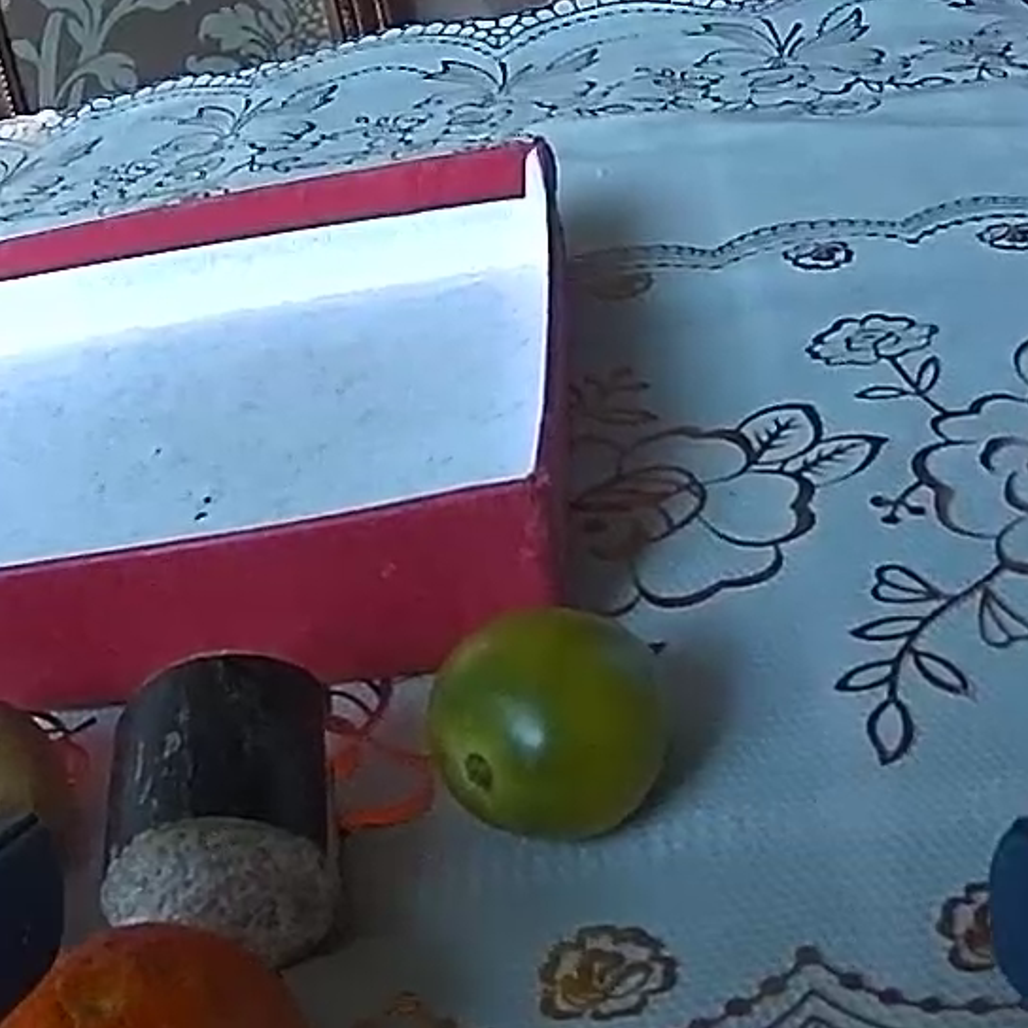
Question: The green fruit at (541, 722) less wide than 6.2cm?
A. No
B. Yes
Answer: B

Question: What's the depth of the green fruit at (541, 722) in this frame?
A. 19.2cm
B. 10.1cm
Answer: A

